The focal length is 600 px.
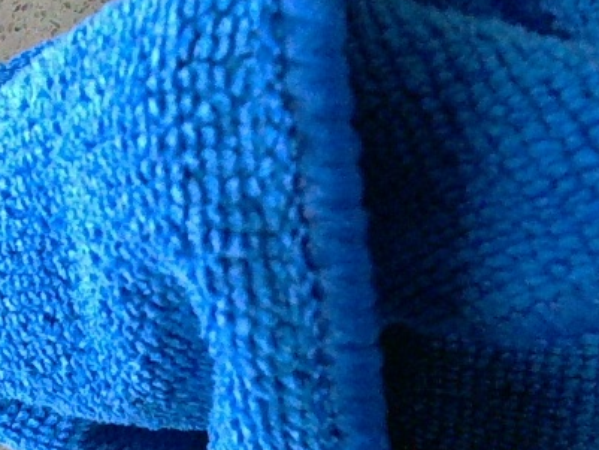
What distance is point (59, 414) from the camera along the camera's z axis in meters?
0.082

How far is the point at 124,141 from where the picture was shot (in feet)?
0.192

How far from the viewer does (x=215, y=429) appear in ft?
0.206

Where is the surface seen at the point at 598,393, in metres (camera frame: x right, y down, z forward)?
(0.038, 0.022, 0.078)

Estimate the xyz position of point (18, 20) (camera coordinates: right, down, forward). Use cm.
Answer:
(-9.1, -6.6, 18.8)

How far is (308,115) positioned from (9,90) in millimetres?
41

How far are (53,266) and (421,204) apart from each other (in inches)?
1.67

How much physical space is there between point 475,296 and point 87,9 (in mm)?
162

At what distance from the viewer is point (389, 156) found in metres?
0.065

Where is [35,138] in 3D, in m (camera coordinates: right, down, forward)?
(-0.031, -0.010, 0.067)

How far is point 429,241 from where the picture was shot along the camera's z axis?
6.6 centimetres

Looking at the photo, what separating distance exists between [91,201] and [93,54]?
0.051 ft

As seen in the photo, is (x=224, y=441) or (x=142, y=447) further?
(x=142, y=447)

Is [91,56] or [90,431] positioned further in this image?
[90,431]

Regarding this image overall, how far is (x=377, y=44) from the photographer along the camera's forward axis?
6.4 centimetres

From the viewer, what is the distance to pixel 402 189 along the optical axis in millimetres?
66

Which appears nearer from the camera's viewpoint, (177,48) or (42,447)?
(177,48)

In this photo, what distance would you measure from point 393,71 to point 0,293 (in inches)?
2.11

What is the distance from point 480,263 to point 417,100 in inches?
0.72

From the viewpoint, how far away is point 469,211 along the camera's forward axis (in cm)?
6.4

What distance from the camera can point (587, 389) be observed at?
0.078m
